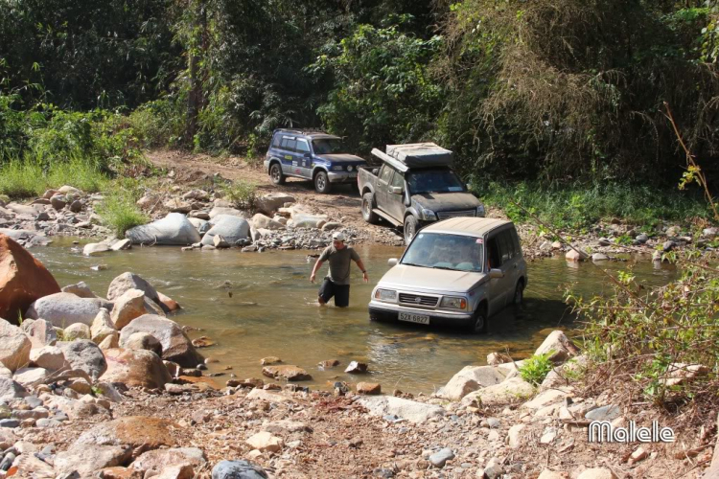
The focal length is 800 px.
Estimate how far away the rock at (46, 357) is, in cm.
835.2
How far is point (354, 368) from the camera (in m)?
10.227
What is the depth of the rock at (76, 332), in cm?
1012.5
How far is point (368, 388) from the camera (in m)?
9.289
